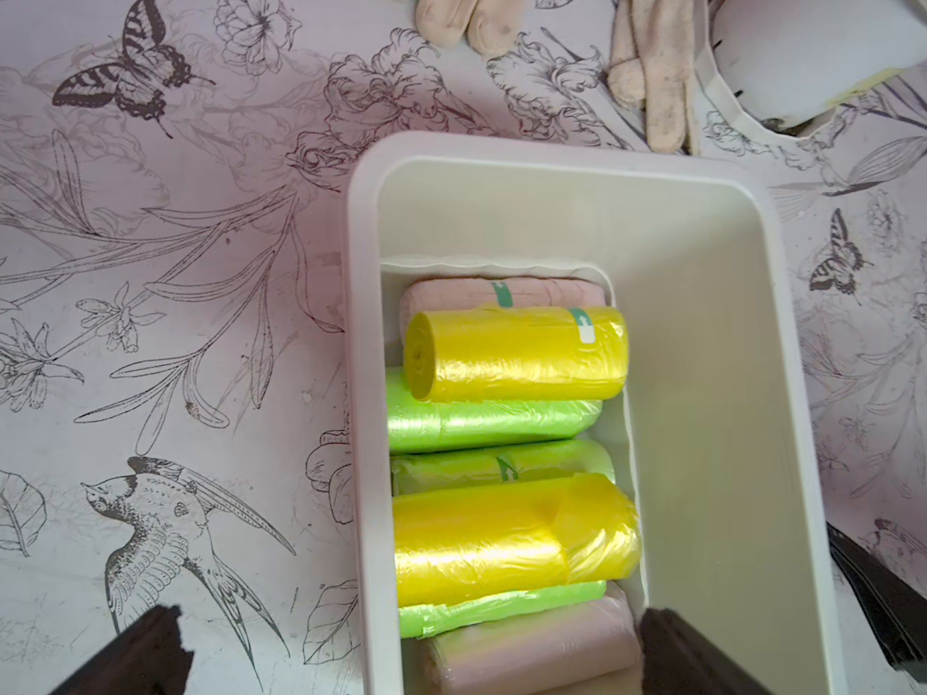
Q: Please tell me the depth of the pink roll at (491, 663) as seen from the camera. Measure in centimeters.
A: ~27.0 cm
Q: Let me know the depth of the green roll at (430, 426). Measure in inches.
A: ~10.5 in
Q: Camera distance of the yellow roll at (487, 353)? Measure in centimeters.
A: ~24.7 cm
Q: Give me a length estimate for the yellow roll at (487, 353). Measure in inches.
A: ~5.0 in
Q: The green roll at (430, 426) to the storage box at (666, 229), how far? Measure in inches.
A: ~6.5 in
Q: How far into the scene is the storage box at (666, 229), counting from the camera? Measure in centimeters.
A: ~26.1 cm
